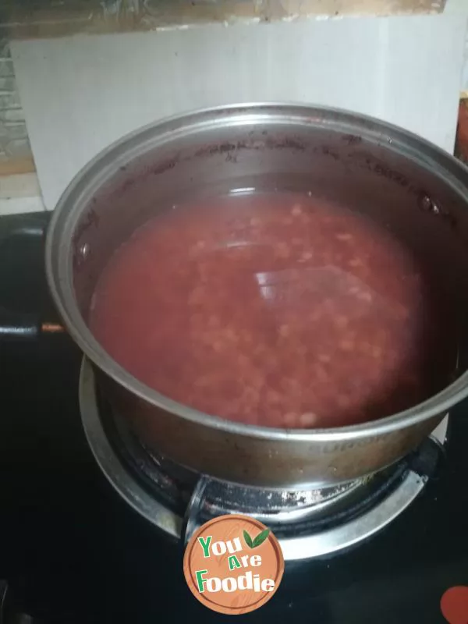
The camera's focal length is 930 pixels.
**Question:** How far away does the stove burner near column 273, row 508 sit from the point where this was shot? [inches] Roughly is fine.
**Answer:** 22

